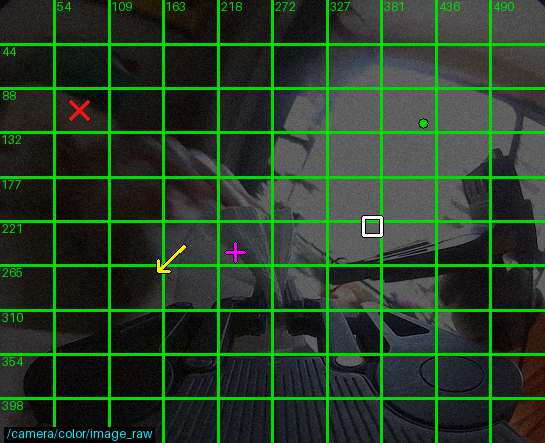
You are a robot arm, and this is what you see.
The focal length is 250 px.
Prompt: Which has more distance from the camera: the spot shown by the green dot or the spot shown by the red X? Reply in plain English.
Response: That would be the spot shown by the green dot.

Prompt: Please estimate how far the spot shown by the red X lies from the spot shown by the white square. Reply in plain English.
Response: About 2.54 m.

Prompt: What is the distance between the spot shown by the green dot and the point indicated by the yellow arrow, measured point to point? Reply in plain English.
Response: It's about 2.72 m.

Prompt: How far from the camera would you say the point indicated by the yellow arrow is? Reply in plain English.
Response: That's 0.35 m.

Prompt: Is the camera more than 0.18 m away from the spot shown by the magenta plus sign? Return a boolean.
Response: false

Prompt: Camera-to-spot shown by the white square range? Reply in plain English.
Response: The depth is 2.49 m.

